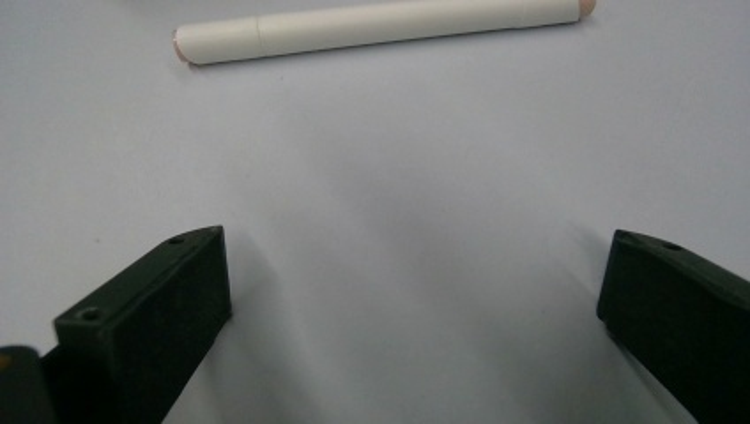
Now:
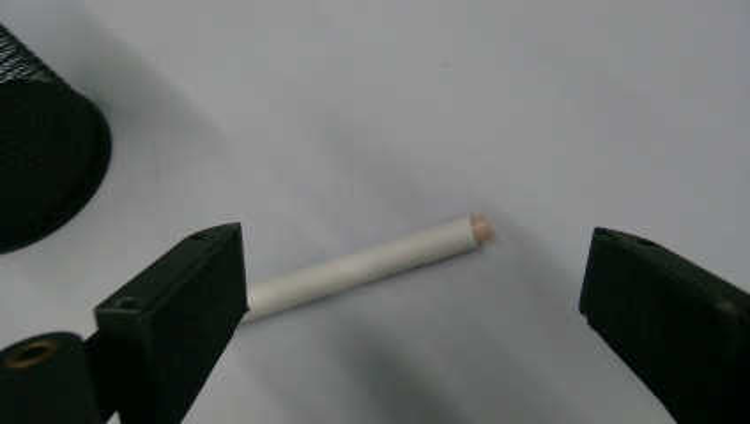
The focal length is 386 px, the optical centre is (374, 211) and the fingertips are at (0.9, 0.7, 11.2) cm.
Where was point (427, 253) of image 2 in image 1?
[525, 15]
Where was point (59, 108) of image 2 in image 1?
out of view
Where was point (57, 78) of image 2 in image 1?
out of view
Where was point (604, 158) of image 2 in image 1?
out of view
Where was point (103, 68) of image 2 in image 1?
out of view
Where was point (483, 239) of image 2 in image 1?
[585, 14]
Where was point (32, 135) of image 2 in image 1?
out of view
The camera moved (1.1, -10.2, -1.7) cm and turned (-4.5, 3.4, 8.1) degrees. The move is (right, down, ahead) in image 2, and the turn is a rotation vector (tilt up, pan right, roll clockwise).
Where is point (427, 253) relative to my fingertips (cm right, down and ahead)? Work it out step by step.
In image 1: (525, 15)
Lens distortion: small
Corrected for the turn = (525, 15) rotated by (4.5, -3.4, -8.1) degrees = (474, -39)
Disparity in y = -39 − 253 = -292 px
Pixels from centre = -39 − 211 = -250 px
Depth = (focal length × move down − pixels from centre × move ahead) ÷ disparity = (386 × (-10.2) − (-250) × (-1.7)) ÷ (-292) = (-3937.2 − 425) ÷ (-292) = -4362.2 ÷ (-292) = 14.9 cm
Right of the camera = (x − centre x) × depth ÷ focal length = (427 − 374) × 14.9 ÷ 386 = 2.0 cm
Down from the camera = (y − centre y) × depth ÷ focal length = (253 − 211) × 14.9 ÷ 386 = 1.6 cm
From the fingertips = (right, down, depth) − fingertips = (2.0, 1.6, 14.9) − (0.9, 0.7, 11.2) = (1.1, 0.9, 3.7) cm
Between the fingers? no
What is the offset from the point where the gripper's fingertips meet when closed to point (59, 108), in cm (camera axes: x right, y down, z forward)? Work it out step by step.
In image 1: out of view, so can't triangulate
Depth by eye ≈ 15.3 cm
Right of the camera = (x − centre x) × depth ÷ focal length = (59 − 374) × 15.3 ÷ 386 = -12.5 cm
Down from the camera = (y − centre y) × depth ÷ focal length = (108 − 211) × 15.3 ÷ 386 = -4.1 cm
From the fingertips = (right, down, depth) − fingertips = (-12.5, -4.1, 15.3) − (0.9, 0.7, 11.2) = (-13.4, -4.8, 4.1) cm
Between the fingers? no
